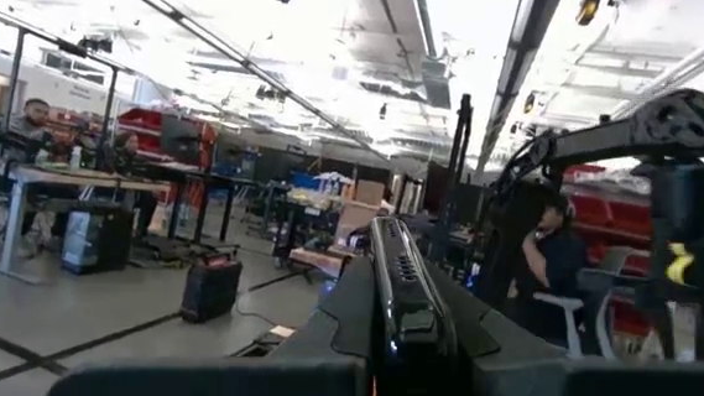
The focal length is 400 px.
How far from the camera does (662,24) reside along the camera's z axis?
332.3 centimetres

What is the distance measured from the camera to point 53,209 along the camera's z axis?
3.126m

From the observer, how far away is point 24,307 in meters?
2.432

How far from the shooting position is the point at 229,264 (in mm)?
3030

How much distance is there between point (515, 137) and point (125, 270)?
4.697 m

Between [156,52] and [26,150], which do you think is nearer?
[26,150]

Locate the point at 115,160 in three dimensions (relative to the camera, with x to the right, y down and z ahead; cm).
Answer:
(-224.4, -35.8, 377.0)

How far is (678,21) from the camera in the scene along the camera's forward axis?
325.6cm

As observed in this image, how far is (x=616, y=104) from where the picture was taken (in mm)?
4684

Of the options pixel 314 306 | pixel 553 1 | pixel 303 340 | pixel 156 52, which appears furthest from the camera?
pixel 156 52

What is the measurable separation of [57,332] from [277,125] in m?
3.488

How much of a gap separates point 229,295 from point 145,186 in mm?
1399

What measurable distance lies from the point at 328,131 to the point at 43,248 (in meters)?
3.247

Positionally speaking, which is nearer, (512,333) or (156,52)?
(512,333)

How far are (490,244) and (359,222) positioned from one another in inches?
81.08

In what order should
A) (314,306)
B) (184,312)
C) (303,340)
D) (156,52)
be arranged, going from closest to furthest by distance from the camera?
(303,340), (184,312), (314,306), (156,52)

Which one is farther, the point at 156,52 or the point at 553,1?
the point at 156,52

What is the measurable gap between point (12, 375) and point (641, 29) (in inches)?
193.13

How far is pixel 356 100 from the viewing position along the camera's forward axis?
5.067 metres

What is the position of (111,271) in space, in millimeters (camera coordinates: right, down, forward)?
(-2094, 642, 3442)

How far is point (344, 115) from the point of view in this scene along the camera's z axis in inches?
201.42

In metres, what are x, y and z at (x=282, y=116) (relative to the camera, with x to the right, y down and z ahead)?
(-0.891, -1.038, 5.156)

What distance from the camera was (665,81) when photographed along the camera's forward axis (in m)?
3.909
